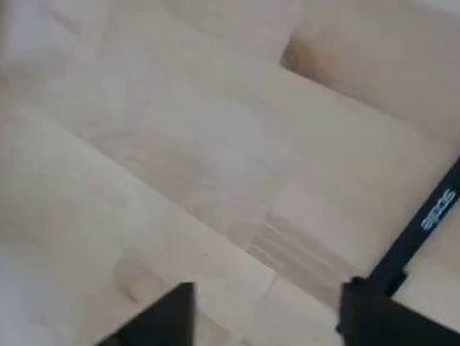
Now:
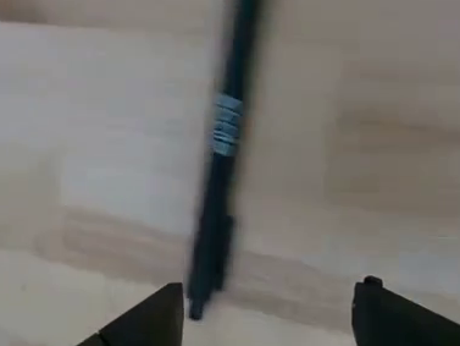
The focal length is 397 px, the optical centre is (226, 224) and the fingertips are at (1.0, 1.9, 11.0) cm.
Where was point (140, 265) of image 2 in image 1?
[307, 277]
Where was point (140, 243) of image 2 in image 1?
[316, 261]
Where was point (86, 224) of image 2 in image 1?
[278, 229]
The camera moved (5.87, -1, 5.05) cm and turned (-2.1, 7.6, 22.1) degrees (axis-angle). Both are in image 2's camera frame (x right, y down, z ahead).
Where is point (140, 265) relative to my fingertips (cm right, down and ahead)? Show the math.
Match in image 1: (307, 277)
Lens distortion: small
Corrected for the turn = (307, 277) rotated by (2.1, -7.6, -22.1) degrees = (265, 238)
Shift in x = 265 - 140 = 125 px
Pixels from centre = 265 - 226 = 39 px
Depth = (focal length * move right - pixels from centre * move ahead) / shift = (397 * 5.87 - 39 * 5.05) / 125 = (2330.39 - 196.95) / 125 = 2133.44 / 125 = 17.1 cm
Right of the camera = (x - centre x) * depth / focal length = (140 - 226) * 17.1 / 397 = -3.7 cm
Down from the camera = (y - centre y) * depth / focal length = (265 - 224) * 17.1 / 397 = 1.8 cm
From the fingertips = (right, down, depth) - fingertips = (-3.7, 1.8, 17.1) - (1.0, 1.9, 11.0) = (-4.7, -0.1, 6.1) cm
Between the fingers? no
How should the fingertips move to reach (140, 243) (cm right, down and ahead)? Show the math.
Match in image 1: (316, 261)
Lens distortion: small
Corrected for the turn = (316, 261) rotated by (2.1, -7.6, -22.1) degrees = (267, 220)
Shift in x = 267 - 140 = 127 px
Pixels from centre = 267 - 226 = 41 px
Depth = (focal length * move right - pixels from centre * move ahead) / shift = (397 * 5.87 - 41 * 5.05) / 127 = (2330.39 - 207.05) / 127 = 2123.34 / 127 = 16.7 cm
Right of the camera = (x - centre x) * depth / focal length = (140 - 226) * 16.7 / 397 = -3.6 cm
Down from the camera = (y - centre y) * depth / focal length = (243 - 224) * 16.7 / 397 = 0.8 cm
From the fingertips = (right, down, depth) - fingertips = (-3.6, 0.8, 16.7) - (1.0, 1.9, 11.0) = (-4.6, -1.1, 5.7) cm
Between the fingers? no
